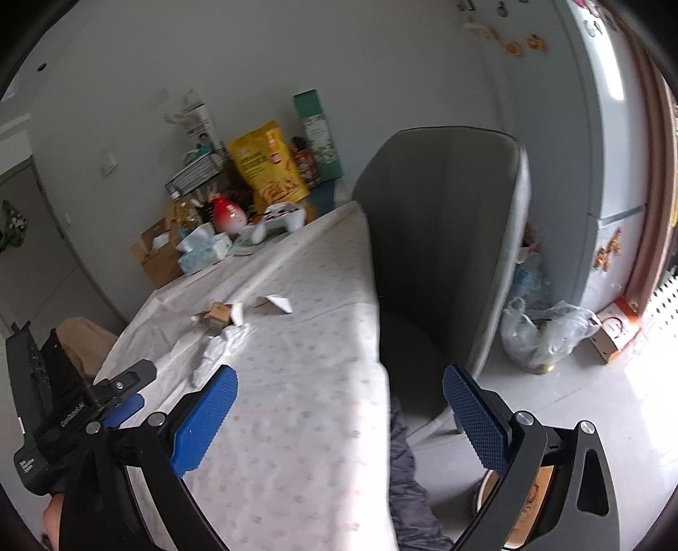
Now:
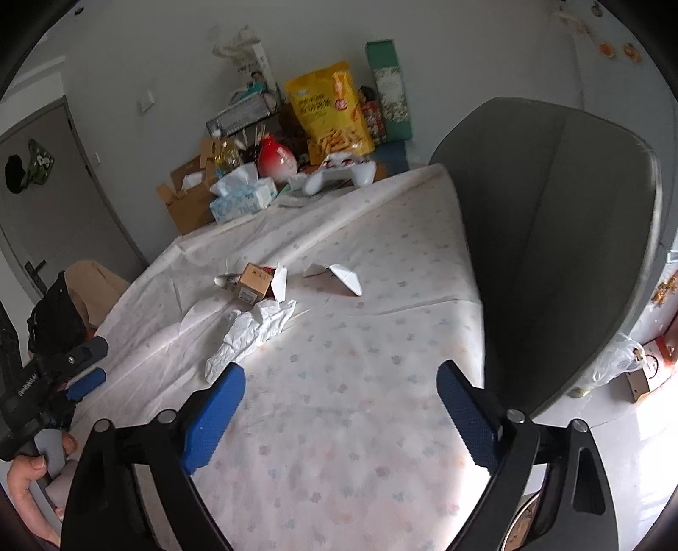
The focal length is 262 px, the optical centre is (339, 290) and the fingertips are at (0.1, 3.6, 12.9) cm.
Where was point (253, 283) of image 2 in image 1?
[219, 315]
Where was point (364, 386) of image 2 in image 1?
[293, 366]
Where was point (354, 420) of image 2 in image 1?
[287, 387]
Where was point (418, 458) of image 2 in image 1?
[327, 402]
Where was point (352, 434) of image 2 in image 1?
[287, 395]
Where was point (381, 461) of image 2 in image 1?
[305, 408]
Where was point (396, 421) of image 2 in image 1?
[313, 383]
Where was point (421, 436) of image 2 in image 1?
[329, 389]
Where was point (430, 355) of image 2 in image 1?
[334, 341]
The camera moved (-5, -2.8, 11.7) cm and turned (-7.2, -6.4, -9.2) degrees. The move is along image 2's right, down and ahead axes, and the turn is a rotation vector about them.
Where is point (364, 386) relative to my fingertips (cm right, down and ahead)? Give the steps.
Match in image 1: (293, 366)
Lens distortion: small
Corrected for the turn = (293, 366) rotated by (7.2, 6.4, 9.2) degrees = (315, 325)
Parallax in y = 325 - 386 = -61 px
Pixels from centre = 325 - 290 = 35 px
Depth = (focal length * move down - pixels from centre * move ahead) / parallax = (262 * (-2.8) - 35 * 11.7) / (-61) = (-733.6 - 409.5) / (-61) = -1143.1 / (-61) = 18.7 cm
Right of the camera: about 1.9 cm
Down from the camera: about 7.2 cm
From the fingertips = (right, down, depth) - fingertips = (1.9, 7.2, 18.7) - (0.1, 3.6, 12.9) = (1.8, 3.6, 5.8) cm
Between the fingers? no
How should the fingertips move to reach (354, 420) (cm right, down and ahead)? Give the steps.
Match in image 1: (287, 387)
Lens distortion: small
Corrected for the turn = (287, 387) rotated by (7.2, 6.4, 9.2) degrees = (307, 343)
Parallax in y = 343 - 420 = -77 px
Pixels from centre = 343 - 290 = 53 px
Depth = (focal length * move down - pixels from centre * move ahead) / parallax = (262 * (-2.8) - 53 * 11.7) / (-77) = (-733.6 - 620.1) / (-77) = -1353.7 / (-77) = 17.6 cm
Right of the camera: about 1.1 cm
Down from the camera: about 9.7 cm
From the fingertips = (right, down, depth) - fingertips = (1.1, 9.7, 17.6) - (0.1, 3.6, 12.9) = (1.0, 6.1, 4.7) cm
Between the fingers? no
